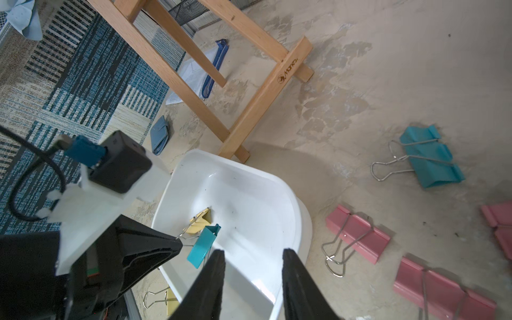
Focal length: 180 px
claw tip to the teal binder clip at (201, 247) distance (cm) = 16.6
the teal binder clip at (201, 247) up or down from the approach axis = down
